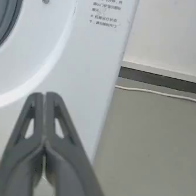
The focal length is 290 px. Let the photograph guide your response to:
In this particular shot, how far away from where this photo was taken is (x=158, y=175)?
0.73 metres

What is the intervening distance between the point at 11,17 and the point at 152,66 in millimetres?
668

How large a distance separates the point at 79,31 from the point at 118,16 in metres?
0.05

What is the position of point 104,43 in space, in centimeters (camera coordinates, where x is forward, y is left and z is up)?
(32.1, -0.6, 6.1)

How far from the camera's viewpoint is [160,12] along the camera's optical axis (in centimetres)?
83.3

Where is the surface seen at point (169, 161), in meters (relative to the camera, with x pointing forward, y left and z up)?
(0.772, -0.173, -0.158)

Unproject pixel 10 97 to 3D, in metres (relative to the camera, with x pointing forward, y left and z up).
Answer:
(0.409, 0.130, 0.001)

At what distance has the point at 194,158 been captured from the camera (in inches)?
31.19

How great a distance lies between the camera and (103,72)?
345 millimetres

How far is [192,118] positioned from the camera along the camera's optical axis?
905 mm

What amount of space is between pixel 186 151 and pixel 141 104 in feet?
0.63

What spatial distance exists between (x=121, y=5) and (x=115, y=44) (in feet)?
0.15

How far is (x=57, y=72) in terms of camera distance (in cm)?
35.6

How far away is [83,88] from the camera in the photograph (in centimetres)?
36.5

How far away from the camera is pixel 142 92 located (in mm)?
957

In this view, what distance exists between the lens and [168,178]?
2.399 ft
